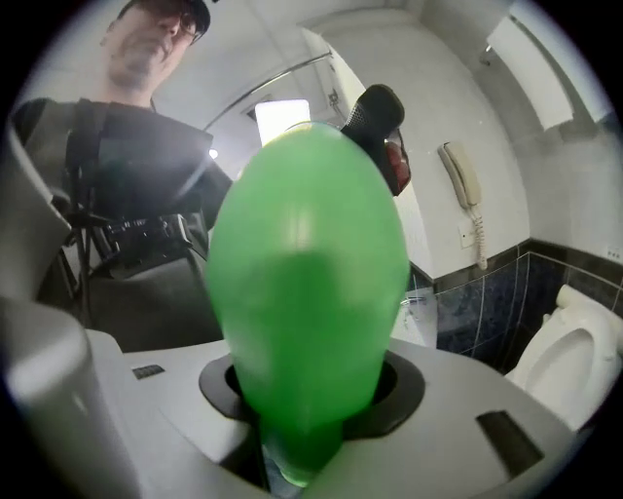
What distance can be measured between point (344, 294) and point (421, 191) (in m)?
0.536

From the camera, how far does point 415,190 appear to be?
1.315 ft

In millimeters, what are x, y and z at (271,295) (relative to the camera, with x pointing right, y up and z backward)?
(-12, -13, -42)

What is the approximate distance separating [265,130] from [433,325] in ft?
4.307

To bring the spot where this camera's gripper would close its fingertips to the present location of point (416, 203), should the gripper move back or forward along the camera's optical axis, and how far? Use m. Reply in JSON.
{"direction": "forward", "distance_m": 0.312}

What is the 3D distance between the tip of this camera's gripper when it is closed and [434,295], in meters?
0.592

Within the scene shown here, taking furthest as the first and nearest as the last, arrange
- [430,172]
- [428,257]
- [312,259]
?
[428,257], [430,172], [312,259]

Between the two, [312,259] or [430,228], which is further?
[430,228]

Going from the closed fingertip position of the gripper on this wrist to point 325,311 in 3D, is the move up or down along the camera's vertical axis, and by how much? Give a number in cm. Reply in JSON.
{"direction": "up", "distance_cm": 3.5}

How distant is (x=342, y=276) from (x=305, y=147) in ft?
0.163

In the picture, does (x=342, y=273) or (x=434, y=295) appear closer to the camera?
(x=342, y=273)

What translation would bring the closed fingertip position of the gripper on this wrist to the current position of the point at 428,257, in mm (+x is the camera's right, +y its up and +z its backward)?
(418, 30, -333)

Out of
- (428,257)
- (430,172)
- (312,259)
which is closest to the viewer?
(312,259)

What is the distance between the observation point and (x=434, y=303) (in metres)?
0.454

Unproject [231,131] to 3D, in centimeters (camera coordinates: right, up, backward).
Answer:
(-78.0, 116.0, -107.8)

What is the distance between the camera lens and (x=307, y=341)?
4.1 centimetres

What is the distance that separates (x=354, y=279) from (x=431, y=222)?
53.8 centimetres

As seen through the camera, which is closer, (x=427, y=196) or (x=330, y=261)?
(x=330, y=261)

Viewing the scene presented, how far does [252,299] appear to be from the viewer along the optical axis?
4.5 centimetres

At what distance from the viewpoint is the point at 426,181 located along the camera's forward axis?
38.1cm

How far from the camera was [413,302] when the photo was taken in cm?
85.2

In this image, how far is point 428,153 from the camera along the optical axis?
0.355 metres

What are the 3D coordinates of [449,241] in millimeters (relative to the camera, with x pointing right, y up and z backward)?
(471, 34, -396)

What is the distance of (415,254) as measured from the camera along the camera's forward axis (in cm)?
57.8

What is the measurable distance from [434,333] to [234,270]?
2.656ft

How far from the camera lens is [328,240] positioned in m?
0.043

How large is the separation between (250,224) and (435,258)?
58.9 centimetres
